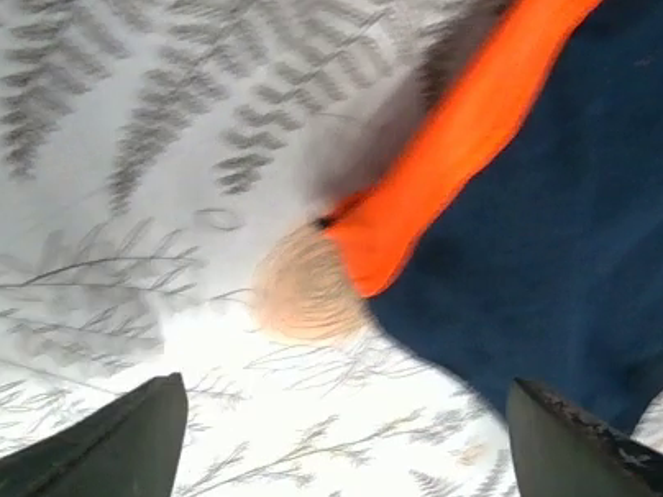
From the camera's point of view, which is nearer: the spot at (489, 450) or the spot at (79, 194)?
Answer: the spot at (79, 194)
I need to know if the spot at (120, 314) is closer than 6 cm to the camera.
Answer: no
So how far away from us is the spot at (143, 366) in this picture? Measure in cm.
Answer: 16.0 cm
